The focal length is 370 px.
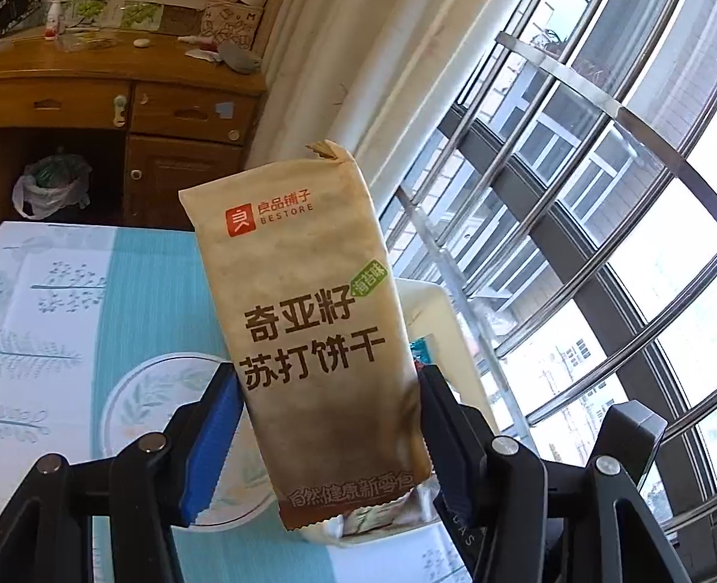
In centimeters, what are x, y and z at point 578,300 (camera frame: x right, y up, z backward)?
(29.9, -1.4, -43.7)

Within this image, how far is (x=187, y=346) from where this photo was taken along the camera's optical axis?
40.2 centimetres

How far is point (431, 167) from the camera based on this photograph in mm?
695

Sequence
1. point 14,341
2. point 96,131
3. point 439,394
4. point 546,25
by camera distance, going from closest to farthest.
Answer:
point 439,394 < point 14,341 < point 546,25 < point 96,131

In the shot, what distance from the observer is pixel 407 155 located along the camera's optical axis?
0.500m

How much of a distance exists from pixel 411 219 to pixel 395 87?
33.6cm

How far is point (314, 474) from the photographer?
11.0cm

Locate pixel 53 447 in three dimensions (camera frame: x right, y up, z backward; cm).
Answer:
(-30.0, -16.2, -25.1)

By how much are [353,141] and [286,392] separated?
0.442m

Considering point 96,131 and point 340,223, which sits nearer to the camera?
point 340,223

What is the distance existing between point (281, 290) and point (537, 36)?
0.634 m

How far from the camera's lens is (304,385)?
0.107m

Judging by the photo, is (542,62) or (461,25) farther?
(542,62)

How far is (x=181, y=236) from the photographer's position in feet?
1.642

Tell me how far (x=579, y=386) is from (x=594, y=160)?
29.9 centimetres

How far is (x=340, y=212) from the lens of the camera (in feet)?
0.334

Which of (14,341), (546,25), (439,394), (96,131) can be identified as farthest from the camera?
(96,131)

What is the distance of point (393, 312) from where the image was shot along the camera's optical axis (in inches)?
4.19

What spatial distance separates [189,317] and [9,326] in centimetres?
24.3

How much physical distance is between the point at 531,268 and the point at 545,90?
277 mm

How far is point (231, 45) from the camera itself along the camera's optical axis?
0.870m

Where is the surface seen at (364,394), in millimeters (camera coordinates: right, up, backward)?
(2, -31, -108)

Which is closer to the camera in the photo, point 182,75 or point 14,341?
point 14,341
